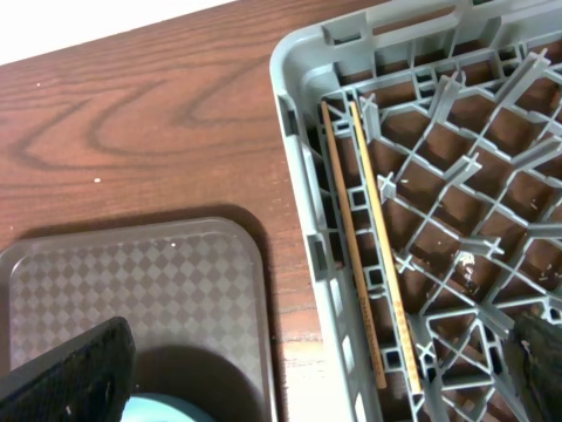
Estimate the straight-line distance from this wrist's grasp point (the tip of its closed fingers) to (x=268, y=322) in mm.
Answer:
259

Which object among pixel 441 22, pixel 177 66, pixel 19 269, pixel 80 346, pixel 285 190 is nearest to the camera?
pixel 80 346

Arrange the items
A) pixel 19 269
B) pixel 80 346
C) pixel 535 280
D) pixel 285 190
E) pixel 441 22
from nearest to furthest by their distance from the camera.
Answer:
pixel 80 346
pixel 441 22
pixel 535 280
pixel 285 190
pixel 19 269

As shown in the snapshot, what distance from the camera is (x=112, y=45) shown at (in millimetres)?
413

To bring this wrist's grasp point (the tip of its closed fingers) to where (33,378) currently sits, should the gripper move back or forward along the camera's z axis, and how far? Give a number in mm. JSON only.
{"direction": "back", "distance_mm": 29}

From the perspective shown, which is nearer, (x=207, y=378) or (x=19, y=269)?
(x=207, y=378)

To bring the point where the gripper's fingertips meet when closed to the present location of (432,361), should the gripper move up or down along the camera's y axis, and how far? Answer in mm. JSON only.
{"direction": "down", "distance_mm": 84}

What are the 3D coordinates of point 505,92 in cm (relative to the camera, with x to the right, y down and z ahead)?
(17.1, -9.1, 27.3)

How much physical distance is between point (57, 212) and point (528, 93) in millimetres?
462

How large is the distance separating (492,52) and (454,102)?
47mm

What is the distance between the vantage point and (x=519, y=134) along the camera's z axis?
0.290 metres

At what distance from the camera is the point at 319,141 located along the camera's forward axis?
323 mm

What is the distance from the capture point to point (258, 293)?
13.59 inches

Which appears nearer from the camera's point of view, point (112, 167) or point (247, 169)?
point (247, 169)

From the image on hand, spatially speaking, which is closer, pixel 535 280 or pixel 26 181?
pixel 535 280

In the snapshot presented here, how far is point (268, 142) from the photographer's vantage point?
358 millimetres

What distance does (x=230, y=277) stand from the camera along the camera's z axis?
0.357 meters

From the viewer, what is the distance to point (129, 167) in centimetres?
39.7

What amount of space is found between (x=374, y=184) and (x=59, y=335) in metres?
0.350

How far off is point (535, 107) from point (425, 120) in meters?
0.087

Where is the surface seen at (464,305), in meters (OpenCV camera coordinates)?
(0.146, 0.075, 0.289)

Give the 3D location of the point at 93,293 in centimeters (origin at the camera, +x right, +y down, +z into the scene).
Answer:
(-18.7, 8.3, 39.7)

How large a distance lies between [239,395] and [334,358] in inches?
6.14

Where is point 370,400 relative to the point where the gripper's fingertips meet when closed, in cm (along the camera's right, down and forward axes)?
(5.7, 10.2, 17.5)

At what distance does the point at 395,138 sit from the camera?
1.044ft

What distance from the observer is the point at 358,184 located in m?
0.319

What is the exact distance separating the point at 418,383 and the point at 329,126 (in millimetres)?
219
